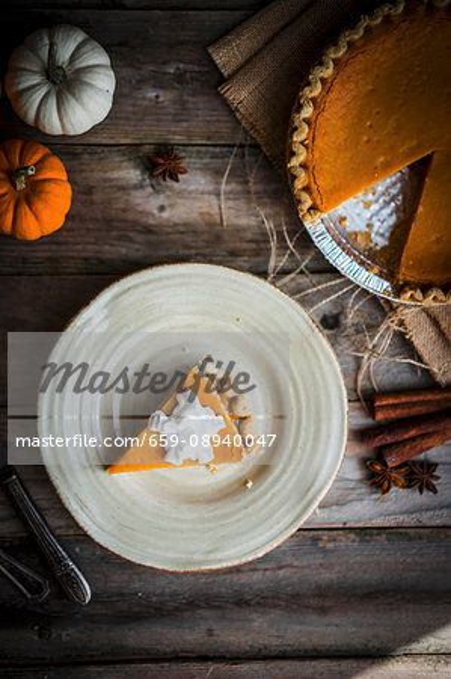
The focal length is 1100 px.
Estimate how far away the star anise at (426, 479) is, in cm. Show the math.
Opposite edges: (421, 461), (421, 494)
Physical size: about 3.0 cm
Apparent size = 494 - 461 = 33 px
Depth = focal length * physical size / apparent size = 1100 * 3.0 / 33 = 100.0 cm
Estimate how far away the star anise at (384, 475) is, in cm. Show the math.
Opposite edges: (366, 470), (408, 470)
Physical size: about 3.8 cm
Apparent size = 408 - 366 = 42 px
Depth = focal length * physical size / apparent size = 1100 * 3.8 / 42 = 99.5 cm
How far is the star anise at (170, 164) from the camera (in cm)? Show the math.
Opposite edges: (150, 169), (187, 170)
Physical size: about 3.3 cm
Apparent size = sqrt((187 - 150)^2 + (170 - 169)^2) = 37 px
Depth = focal length * physical size / apparent size = 1100 * 3.3 / 37 = 98.1 cm
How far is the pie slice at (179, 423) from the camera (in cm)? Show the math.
Opposite edges: (211, 357), (108, 474)
Physical size: about 13.5 cm
Apparent size = sqrt((211 - 108)^2 + (474 - 357)^2) = 156 px
Depth = focal length * physical size / apparent size = 1100 * 13.5 / 156 = 95.2 cm
